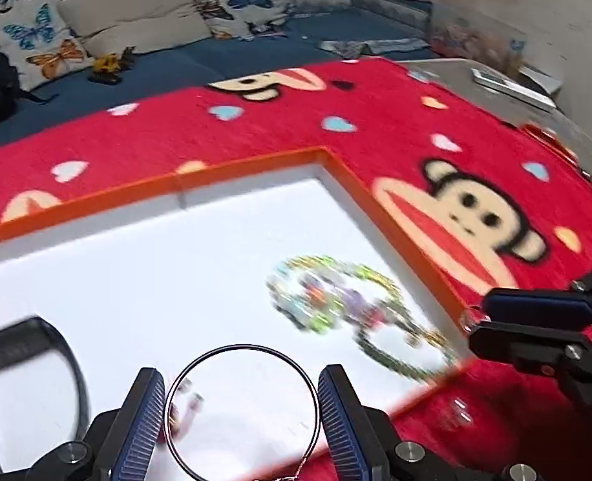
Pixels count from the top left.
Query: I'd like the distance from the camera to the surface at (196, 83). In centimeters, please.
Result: The surface at (196, 83) sits about 120.5 centimeters away.
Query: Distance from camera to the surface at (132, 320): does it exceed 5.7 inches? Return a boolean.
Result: True
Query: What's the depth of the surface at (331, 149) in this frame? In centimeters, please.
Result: About 35.8 centimeters.
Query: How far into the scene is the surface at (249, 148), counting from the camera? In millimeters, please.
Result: The surface at (249, 148) sits about 343 millimeters away.
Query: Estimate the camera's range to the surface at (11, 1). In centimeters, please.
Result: Depth: 104.8 centimeters.
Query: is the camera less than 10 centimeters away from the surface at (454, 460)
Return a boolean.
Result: False
